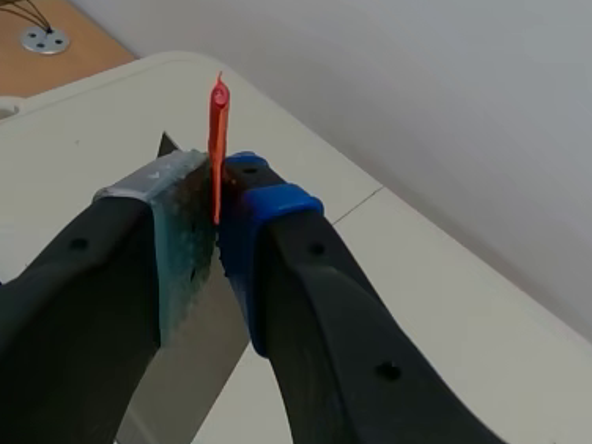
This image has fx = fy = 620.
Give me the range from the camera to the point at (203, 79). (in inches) I'd say 25 inches.
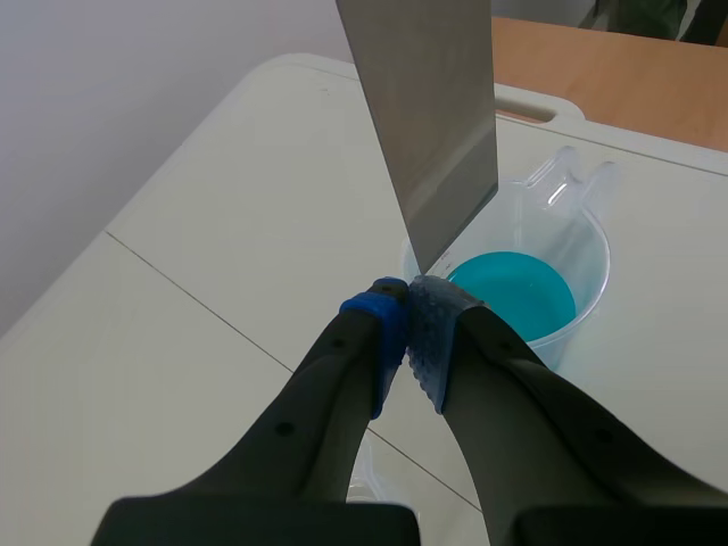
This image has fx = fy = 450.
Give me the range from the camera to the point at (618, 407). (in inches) I'd say 9 inches.
